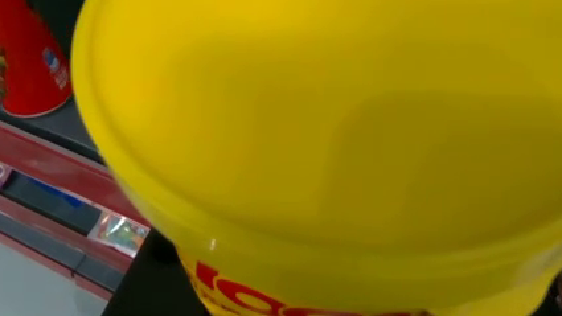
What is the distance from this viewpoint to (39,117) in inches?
14.41

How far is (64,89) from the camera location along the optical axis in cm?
36.2

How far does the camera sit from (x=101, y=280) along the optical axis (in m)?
1.149

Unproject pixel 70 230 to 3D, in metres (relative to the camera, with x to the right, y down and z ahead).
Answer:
(-0.368, 0.128, 0.769)

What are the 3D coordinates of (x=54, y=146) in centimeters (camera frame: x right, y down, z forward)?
(-18.2, -1.0, 35.1)

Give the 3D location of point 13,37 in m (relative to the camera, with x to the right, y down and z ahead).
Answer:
(-0.188, -0.085, 0.305)

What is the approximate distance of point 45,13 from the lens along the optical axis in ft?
1.457

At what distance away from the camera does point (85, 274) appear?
1160mm

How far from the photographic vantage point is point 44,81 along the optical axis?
343mm

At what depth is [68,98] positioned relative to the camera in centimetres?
37.2

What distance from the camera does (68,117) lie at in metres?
0.363

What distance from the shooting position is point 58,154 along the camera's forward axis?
0.351 m
